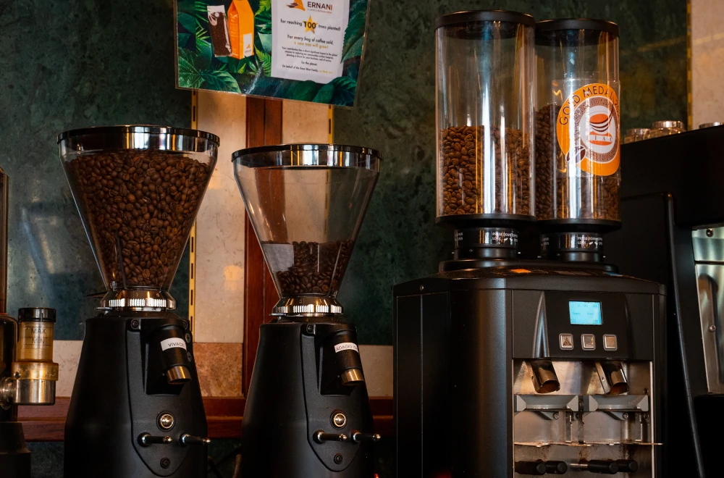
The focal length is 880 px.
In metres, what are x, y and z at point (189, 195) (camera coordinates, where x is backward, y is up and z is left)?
(-1.52, 0.08, 0.30)

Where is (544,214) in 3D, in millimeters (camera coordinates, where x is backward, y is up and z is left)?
(-1767, 49, -364)

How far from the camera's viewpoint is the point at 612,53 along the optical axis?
182 cm

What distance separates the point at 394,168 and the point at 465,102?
42cm

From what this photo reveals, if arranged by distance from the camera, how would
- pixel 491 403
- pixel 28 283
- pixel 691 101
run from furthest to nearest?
pixel 691 101 → pixel 28 283 → pixel 491 403

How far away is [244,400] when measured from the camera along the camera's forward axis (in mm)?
1915

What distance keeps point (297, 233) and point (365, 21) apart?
0.62 m

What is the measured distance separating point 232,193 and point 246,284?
0.68ft

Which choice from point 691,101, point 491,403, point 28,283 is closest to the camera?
point 491,403

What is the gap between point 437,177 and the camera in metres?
1.76

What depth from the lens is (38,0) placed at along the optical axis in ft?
6.11

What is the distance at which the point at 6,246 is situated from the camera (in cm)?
158

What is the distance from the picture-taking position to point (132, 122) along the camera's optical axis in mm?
1899

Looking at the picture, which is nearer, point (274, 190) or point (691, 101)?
point (274, 190)

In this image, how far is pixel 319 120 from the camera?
6.72 feet

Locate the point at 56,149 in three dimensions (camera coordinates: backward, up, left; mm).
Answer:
(-1858, 188, 642)

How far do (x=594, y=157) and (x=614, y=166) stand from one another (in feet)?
0.17

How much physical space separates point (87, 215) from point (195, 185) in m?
0.19

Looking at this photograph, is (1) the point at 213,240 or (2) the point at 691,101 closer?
(1) the point at 213,240

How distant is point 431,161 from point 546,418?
81 centimetres

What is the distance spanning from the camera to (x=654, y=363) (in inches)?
63.1

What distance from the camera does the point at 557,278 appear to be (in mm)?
1542

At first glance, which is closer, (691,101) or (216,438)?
(216,438)
